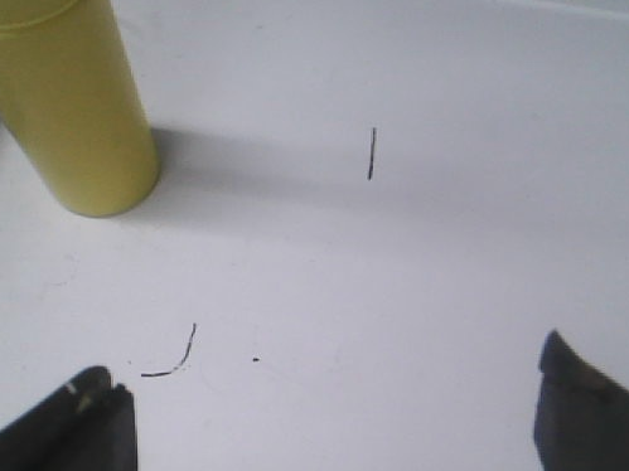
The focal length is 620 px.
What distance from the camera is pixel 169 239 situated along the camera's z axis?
34.4 cm

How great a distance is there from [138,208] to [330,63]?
0.16 m

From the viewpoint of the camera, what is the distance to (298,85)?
0.40 meters

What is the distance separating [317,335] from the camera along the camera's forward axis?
326 mm

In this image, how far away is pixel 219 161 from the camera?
14.51 inches

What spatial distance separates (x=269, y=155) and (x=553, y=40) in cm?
21.8

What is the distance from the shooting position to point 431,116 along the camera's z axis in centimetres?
39.5

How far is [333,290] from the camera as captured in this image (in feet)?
1.11

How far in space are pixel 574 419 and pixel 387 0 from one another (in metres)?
0.39

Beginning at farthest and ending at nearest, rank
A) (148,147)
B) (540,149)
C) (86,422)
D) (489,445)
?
(540,149), (148,147), (489,445), (86,422)

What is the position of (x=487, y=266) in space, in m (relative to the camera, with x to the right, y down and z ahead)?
(0.098, 0.017, 0.351)

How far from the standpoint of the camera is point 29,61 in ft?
0.77

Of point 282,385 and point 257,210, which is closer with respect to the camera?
point 282,385

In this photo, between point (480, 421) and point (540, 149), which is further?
point (540, 149)

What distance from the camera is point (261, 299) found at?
1.092 feet

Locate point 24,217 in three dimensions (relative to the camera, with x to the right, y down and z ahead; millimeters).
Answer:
(-158, -10, 343)

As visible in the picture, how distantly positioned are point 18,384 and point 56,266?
6.3 cm

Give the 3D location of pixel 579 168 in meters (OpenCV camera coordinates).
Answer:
(0.163, -0.042, 0.384)

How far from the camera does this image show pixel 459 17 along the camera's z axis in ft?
1.42

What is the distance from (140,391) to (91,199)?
0.10m

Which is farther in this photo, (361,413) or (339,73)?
(339,73)

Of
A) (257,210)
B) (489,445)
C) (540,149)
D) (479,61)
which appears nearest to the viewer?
(489,445)

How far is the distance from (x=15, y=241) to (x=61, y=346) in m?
0.07
